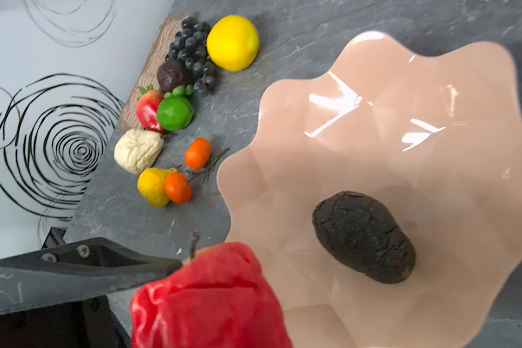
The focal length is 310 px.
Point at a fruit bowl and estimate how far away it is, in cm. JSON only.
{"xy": [405, 128], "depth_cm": 27.0}
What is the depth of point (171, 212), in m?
0.475
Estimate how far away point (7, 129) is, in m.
0.633
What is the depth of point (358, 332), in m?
0.221
